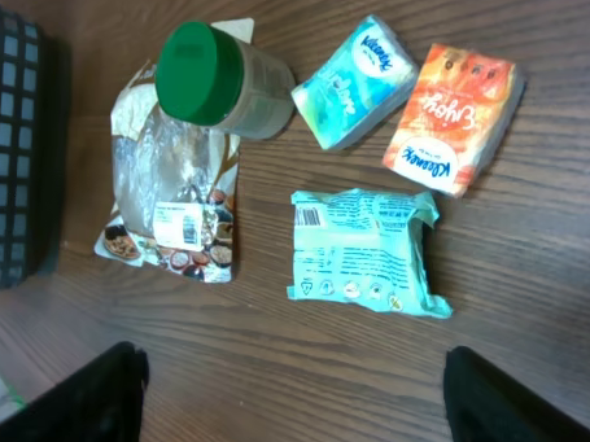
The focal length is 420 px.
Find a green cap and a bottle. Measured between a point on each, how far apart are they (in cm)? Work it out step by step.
Green cap: pixel (199, 75), depth ≈ 26.6 cm
Bottle: pixel (224, 84), depth ≈ 26.4 cm
Offset in the image plane ≈ 1.8 cm
Depth offset = 26.6 - 26.4 = 0.2 cm
Total distance = √(offset in the image plane² + depth offset²) = √(1.8² + 0.2²) = 1.8 cm
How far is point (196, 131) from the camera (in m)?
0.36
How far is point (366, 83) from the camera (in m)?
0.26
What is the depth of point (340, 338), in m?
0.29
